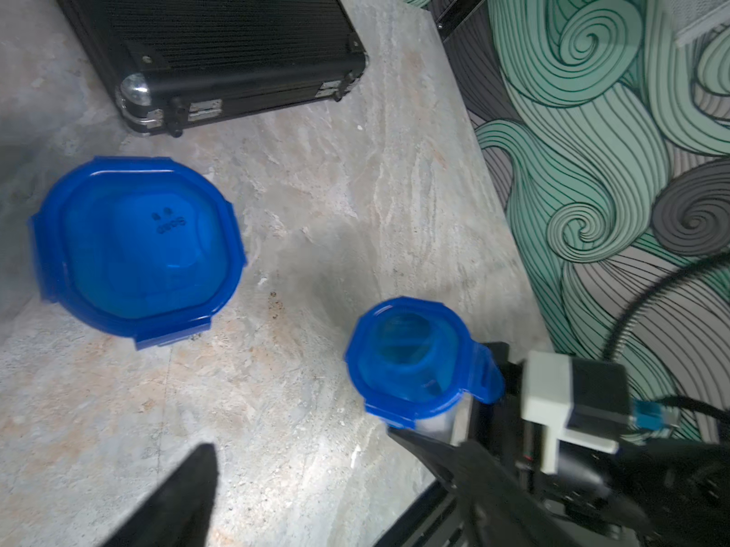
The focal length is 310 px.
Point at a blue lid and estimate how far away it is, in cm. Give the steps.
Position in the image: (138, 247)
Edge pixels: (90, 325), (185, 167)
Size in pixels = sqrt((185 - 90)**2 + (325 - 167)**2) = 184 px
Real size ~ 8.3 cm
Distance = focal length * real size / size in pixels = 310 * 8.3 / 184 = 14.0 cm
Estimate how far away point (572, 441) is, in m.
0.17
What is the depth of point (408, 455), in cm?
37.2
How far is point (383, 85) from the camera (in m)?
0.50
